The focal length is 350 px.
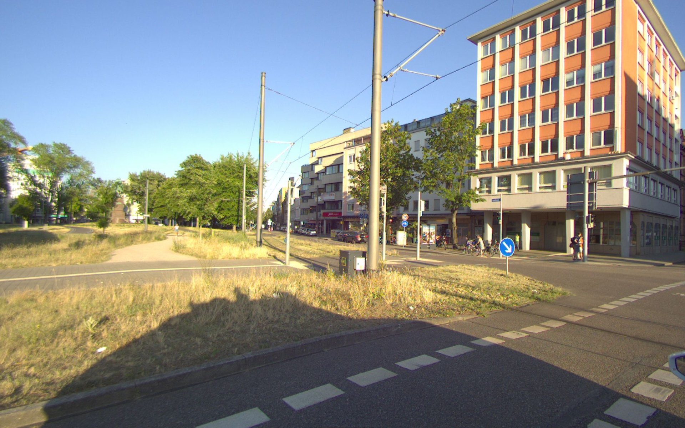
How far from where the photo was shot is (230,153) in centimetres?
7164

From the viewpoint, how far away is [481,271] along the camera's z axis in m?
11.0

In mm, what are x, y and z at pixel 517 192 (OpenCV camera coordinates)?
(17042, -2296, 34780)

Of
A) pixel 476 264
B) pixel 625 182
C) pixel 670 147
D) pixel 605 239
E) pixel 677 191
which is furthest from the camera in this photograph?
pixel 677 191

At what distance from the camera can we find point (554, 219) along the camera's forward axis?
3821 cm

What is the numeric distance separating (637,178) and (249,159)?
63156 mm

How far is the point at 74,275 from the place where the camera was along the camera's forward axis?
8294 millimetres

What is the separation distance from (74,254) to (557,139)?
119 ft

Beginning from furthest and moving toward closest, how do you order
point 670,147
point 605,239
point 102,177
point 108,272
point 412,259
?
point 670,147, point 605,239, point 102,177, point 412,259, point 108,272

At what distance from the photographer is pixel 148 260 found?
38.2 feet

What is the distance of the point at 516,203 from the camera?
34.8m

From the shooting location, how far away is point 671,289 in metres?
8.54

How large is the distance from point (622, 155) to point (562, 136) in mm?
5146

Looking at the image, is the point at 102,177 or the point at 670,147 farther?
the point at 670,147

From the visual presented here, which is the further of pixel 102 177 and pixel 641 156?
pixel 641 156

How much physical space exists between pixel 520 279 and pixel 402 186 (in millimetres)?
35638

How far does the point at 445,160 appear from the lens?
3417 centimetres

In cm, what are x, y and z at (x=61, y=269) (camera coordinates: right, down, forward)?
(-736, 133, 910)

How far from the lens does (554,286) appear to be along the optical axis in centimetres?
865

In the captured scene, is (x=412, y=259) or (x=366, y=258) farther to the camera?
(x=412, y=259)

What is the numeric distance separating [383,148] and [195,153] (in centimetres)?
5398

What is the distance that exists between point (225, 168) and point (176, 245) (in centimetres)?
5359

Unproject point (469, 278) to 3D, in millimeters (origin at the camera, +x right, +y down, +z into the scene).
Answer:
(3393, 1624, 9560)
